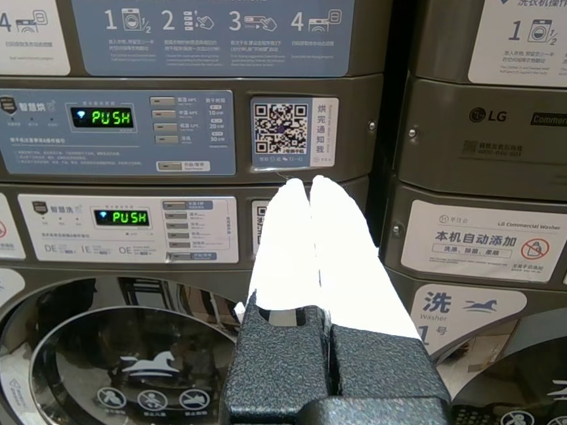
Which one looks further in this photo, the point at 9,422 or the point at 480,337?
the point at 9,422

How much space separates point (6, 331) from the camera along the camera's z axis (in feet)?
2.171

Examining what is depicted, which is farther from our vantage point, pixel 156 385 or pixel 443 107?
pixel 156 385

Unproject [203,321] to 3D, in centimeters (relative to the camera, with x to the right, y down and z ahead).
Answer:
(-12.6, 16.8, 66.0)

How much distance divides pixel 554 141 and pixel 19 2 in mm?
580

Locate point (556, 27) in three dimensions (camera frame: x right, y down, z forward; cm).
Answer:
(26.5, -18.1, 41.7)

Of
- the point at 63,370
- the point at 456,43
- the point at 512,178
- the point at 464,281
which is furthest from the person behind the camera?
the point at 63,370

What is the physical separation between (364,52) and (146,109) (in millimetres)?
249

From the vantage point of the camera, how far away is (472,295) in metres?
0.594

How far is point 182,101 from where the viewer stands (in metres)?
0.468

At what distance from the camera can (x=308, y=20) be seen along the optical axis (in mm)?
434

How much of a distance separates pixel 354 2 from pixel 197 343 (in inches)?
21.46

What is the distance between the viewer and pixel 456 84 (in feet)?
1.508

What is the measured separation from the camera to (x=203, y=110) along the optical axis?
0.475 m

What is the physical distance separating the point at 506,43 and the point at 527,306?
0.365 metres

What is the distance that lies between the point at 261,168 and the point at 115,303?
12.54 inches

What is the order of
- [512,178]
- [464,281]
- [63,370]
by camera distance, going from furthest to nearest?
[63,370]
[464,281]
[512,178]

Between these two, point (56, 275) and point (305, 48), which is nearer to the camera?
point (305, 48)

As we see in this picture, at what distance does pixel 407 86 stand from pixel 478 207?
0.562 feet

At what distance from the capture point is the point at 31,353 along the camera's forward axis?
0.689 meters

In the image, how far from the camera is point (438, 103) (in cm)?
47.4

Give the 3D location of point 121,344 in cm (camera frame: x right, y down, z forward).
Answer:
(-26.8, 21.7, 69.3)

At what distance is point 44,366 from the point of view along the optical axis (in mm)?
711
